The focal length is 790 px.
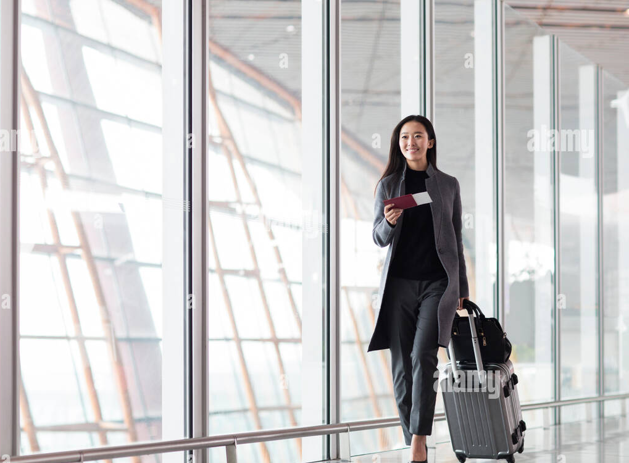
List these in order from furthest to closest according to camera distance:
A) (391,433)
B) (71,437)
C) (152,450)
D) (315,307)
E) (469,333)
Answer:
(71,437)
(391,433)
(315,307)
(469,333)
(152,450)

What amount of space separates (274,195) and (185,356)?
26.5 feet

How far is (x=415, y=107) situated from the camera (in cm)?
547

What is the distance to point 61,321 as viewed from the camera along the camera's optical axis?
355 inches

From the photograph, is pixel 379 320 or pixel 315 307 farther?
pixel 315 307

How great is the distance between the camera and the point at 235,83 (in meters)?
9.79

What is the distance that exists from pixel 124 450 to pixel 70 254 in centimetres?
669

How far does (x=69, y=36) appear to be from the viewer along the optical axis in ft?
31.4

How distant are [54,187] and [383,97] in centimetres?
582

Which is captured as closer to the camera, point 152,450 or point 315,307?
point 152,450

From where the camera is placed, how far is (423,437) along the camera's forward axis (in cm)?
350

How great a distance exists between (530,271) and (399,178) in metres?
4.17

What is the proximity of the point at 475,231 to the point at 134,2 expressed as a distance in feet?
20.0

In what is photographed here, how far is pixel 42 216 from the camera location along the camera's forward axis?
10.1 metres

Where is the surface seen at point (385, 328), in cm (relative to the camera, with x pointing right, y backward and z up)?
(32, -359, -44)

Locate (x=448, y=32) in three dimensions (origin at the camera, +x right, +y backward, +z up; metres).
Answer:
(1.02, -6.09, 1.51)

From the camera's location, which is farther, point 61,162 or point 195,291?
point 61,162

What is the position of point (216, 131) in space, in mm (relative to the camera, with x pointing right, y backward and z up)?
(-1294, -10400, 1321)

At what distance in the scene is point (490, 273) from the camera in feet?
20.9

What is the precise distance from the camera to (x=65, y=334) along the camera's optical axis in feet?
29.7

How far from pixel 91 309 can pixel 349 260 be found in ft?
16.3

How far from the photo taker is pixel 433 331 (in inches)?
137

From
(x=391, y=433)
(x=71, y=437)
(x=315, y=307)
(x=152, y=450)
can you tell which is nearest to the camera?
(x=152, y=450)
